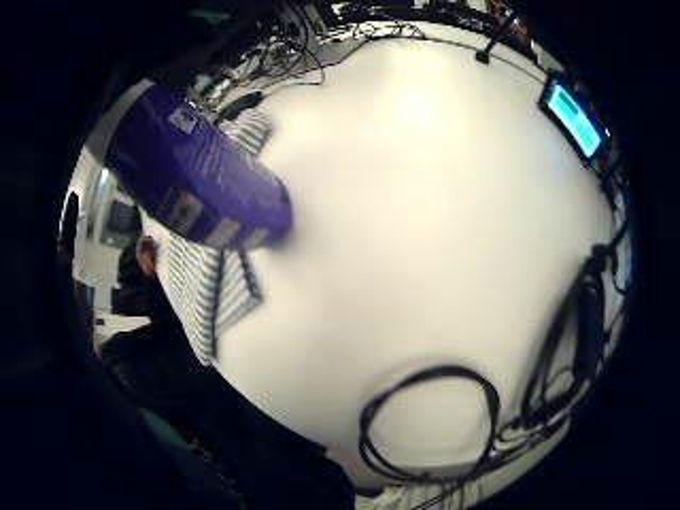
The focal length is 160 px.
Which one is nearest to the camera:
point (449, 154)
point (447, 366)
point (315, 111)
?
point (447, 366)

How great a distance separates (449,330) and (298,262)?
0.13 m

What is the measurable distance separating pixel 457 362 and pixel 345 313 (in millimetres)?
100

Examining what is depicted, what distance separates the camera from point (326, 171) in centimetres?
15.1

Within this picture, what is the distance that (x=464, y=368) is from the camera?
8.8 centimetres

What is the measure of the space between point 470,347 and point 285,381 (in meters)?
0.16

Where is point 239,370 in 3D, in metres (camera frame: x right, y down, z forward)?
(-0.111, 0.131, 0.122)

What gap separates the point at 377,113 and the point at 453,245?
0.17 metres

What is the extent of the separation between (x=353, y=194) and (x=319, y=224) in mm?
39

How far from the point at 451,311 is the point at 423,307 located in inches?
0.87

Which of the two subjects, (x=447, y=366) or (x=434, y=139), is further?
(x=434, y=139)

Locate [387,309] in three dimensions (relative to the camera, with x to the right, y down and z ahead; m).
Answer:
(0.031, 0.048, 0.115)

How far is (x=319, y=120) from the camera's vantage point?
0.17 m

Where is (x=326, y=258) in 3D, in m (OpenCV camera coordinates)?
(-0.016, 0.011, 0.134)

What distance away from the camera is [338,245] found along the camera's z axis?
133 mm

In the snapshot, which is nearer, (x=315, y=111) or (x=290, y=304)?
(x=290, y=304)

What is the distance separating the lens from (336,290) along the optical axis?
0.13 metres

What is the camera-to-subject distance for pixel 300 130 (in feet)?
0.57

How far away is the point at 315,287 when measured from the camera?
0.428 feet

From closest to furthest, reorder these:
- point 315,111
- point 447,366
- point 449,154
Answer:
point 447,366, point 449,154, point 315,111

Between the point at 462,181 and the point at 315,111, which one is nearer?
the point at 462,181

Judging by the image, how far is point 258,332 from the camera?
132mm

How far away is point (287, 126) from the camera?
0.600 ft
